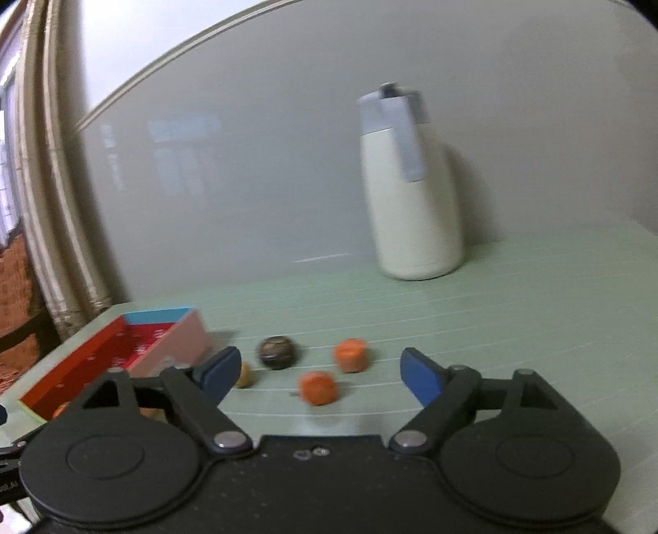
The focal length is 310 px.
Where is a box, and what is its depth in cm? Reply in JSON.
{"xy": [82, 370], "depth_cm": 31.9}
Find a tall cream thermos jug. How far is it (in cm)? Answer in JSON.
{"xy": [415, 197], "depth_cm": 36.7}
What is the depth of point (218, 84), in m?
0.493
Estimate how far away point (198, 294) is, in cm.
62.2
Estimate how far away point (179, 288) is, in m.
0.698
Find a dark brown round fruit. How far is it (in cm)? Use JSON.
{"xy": [278, 352], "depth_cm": 30.0}
